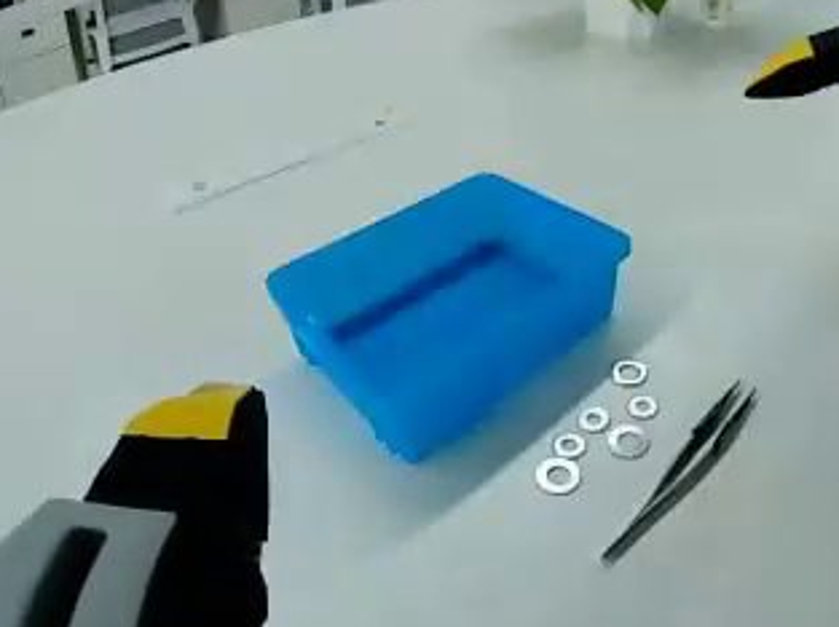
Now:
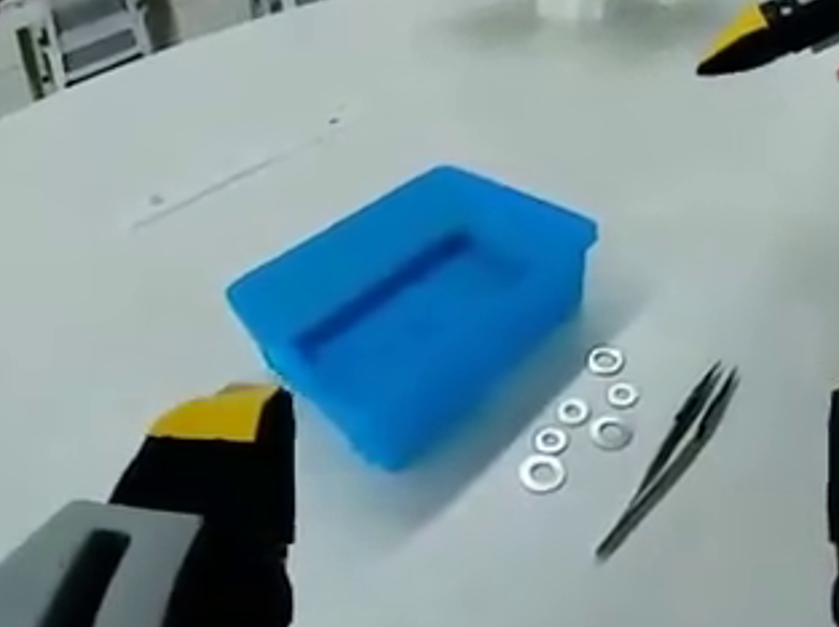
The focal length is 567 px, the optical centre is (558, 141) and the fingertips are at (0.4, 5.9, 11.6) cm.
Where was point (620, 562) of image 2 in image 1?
[628, 566]
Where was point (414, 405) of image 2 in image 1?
[439, 401]
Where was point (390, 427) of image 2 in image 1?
[414, 420]
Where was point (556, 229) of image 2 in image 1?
[590, 240]
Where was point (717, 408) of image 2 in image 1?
[734, 425]
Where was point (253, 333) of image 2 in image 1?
[289, 321]
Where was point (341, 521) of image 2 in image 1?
[358, 510]
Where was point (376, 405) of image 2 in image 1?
[403, 398]
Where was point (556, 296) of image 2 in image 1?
[586, 305]
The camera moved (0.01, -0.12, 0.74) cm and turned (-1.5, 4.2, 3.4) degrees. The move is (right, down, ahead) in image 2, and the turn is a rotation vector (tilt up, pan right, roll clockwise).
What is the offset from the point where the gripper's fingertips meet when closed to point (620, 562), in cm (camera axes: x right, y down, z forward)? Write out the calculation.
Match in image 1: (628, 566)
Lens distortion: too large to triangulate
Depth by eye ≈ 17.7 cm
Right of the camera ≈ 2.4 cm
Down from the camera ≈ 16.6 cm
From the fingertips = (right, down, depth) − fingertips = (2.4, 16.6, 17.7) − (0.4, 5.9, 11.6) = (2.0, 10.7, 6.1) cm
Would closing now pinch that exact spot? no
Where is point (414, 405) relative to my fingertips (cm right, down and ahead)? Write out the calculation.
Match in image 1: (439, 401)
Lens distortion: too large to triangulate
Depth by eye ≈ 20.9 cm
Right of the camera ≈ -5.9 cm
Down from the camera ≈ 10.8 cm
From the fingertips = (right, down, depth) − fingertips = (-5.9, 10.8, 20.9) − (0.4, 5.9, 11.6) = (-6.3, 4.9, 9.3) cm
Would closing now pinch that exact spot? no
